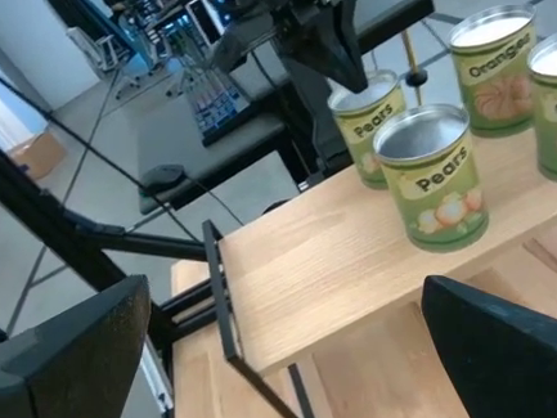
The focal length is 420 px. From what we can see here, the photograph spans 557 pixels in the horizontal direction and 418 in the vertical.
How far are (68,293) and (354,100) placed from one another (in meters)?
2.638

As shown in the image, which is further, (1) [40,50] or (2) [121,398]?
(1) [40,50]

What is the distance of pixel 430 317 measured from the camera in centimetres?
10.7

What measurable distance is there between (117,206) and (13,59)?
3175 mm

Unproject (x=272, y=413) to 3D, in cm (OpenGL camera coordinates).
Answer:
(-0.8, -23.2, -46.8)

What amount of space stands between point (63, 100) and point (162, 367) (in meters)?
5.571

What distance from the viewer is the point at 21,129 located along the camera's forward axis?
16.085 feet

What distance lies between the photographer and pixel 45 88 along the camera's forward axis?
16.596ft

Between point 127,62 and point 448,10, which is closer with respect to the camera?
point 448,10

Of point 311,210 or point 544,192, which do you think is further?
point 311,210

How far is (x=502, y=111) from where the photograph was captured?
1.322 feet

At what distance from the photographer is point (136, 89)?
4888 mm

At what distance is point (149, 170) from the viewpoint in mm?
902

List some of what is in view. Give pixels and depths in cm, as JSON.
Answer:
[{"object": "shelf", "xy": [360, 281], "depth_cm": 36.3}]

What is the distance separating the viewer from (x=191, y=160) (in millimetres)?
901

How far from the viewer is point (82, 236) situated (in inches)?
19.64

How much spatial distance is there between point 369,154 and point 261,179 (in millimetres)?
1958

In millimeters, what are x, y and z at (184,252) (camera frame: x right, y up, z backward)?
(-126, -58, -551)
